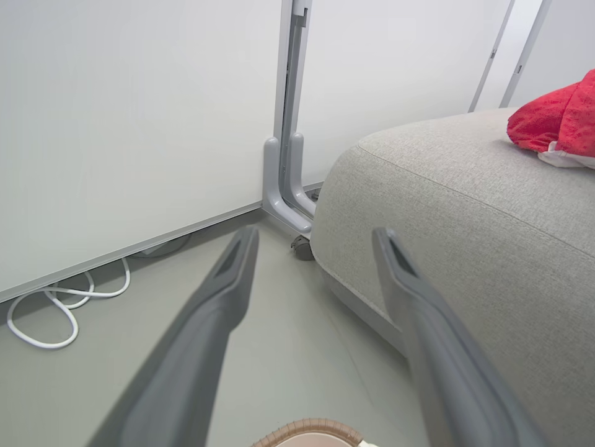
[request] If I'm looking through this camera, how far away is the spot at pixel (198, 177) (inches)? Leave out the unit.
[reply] 24.6
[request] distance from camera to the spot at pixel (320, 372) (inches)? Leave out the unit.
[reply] 19.9
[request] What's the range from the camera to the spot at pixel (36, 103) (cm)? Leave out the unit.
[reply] 40.6
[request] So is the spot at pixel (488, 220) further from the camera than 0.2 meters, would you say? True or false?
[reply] true
